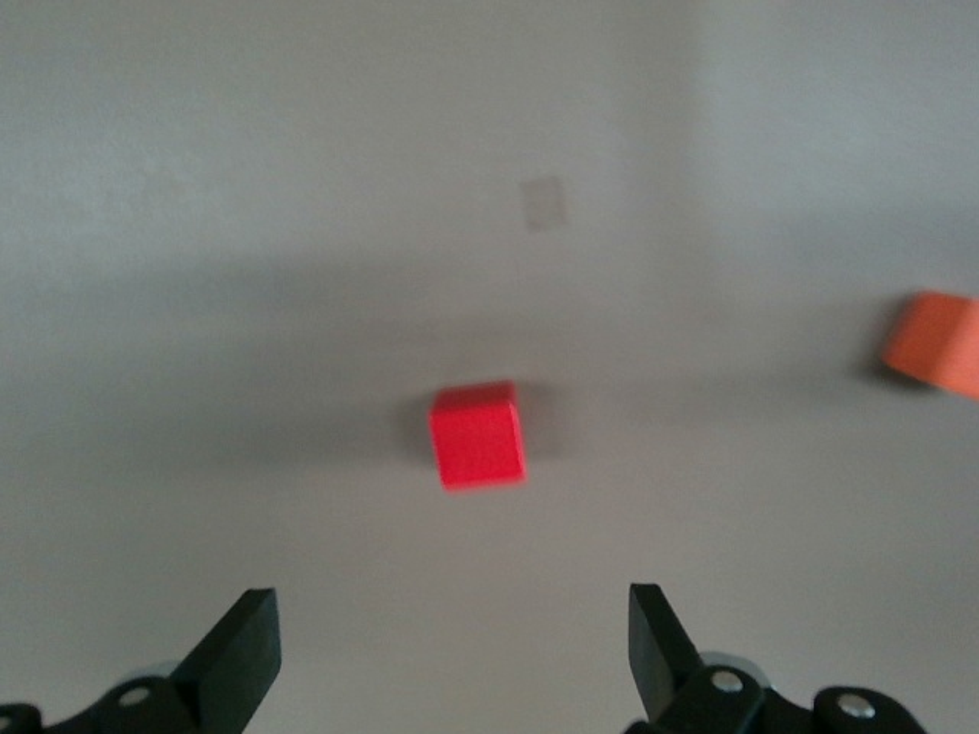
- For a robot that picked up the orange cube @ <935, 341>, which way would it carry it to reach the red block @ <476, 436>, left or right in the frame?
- Left.
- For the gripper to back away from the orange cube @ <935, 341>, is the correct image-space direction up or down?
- Down.
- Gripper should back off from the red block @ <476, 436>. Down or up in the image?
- Down.
